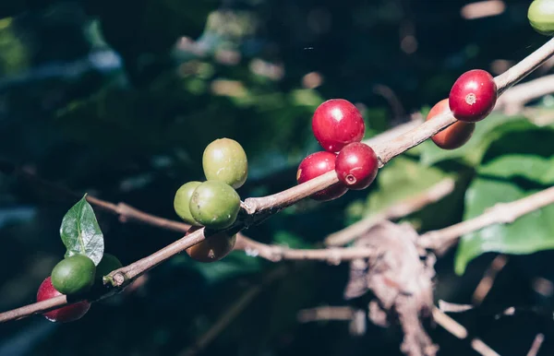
How far should the jaws open to grab the red coffee cherry located at <337, 124>? Report lengths in cm. Return JSON.
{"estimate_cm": 1.4}
Report the depth value at the red coffee cherry located at <337, 124>. Report lengths in cm. Return JSON.
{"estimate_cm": 19.7}
